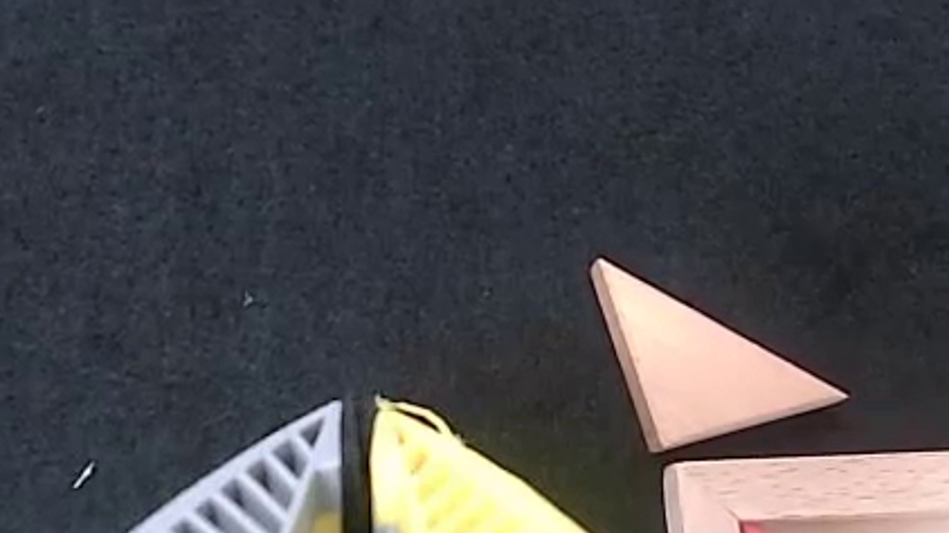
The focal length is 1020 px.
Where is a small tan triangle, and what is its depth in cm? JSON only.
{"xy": [705, 381], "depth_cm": 17.2}
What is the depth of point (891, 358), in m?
0.18
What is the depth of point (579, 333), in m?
0.18
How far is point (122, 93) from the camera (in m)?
0.19
